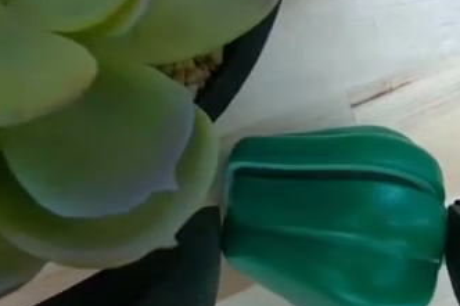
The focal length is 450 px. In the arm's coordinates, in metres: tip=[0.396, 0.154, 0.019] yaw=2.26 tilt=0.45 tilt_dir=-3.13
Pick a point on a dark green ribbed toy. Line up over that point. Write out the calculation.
Dark green ribbed toy: pixel (333, 226)
Going straight down, the gripper lands at: (329, 225)
Gap right in the picture ~ -0.004 m
Gap up in the picture ~ 0.002 m
Picture right, in the arm's axes = (cos(yaw), sin(yaw)) = (cos(2.26), sin(2.26)) = (-0.636, 0.772)
Picture up, in the arm's axes = (-sin(yaw), cos(yaw)) = (-0.772, -0.636)
Move = gap right * picture right + gap up * picture up = -0.004 * (-0.636, 0.772) + 0.002 * (-0.772, -0.636) = (0.001, -0.004) m
New position = tip + move = (0.396, 0.154) + (0.001, -0.004) = (0.397, 0.150) m
Length of the move = sqrt(0.001**2 + (-0.004)**2) = 0.004 m
Already lined up (within 0.02 m)? 0.004 < 0.02, so yes
